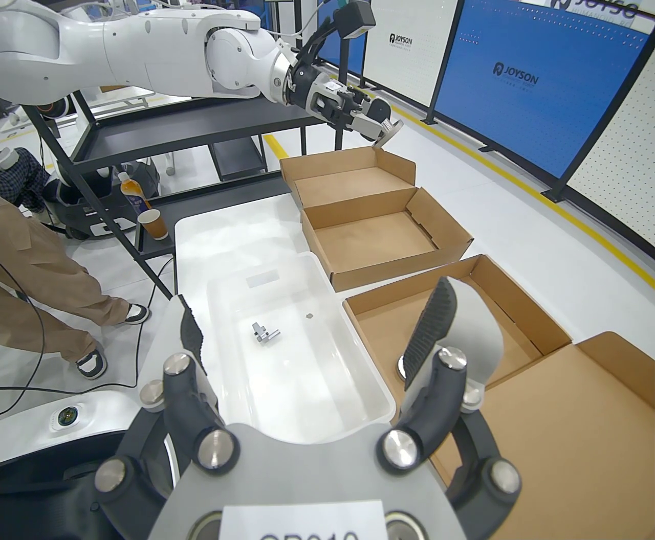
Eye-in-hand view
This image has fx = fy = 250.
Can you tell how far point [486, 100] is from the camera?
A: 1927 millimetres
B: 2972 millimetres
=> A
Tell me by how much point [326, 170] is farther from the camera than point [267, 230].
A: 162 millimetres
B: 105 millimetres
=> A
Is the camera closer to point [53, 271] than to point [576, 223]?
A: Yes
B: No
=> A
